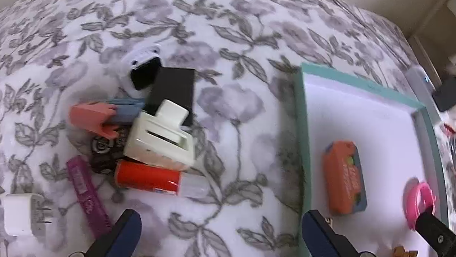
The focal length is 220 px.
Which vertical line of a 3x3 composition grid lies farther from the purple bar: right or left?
right
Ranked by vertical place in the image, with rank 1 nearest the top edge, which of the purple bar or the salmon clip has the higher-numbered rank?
the purple bar
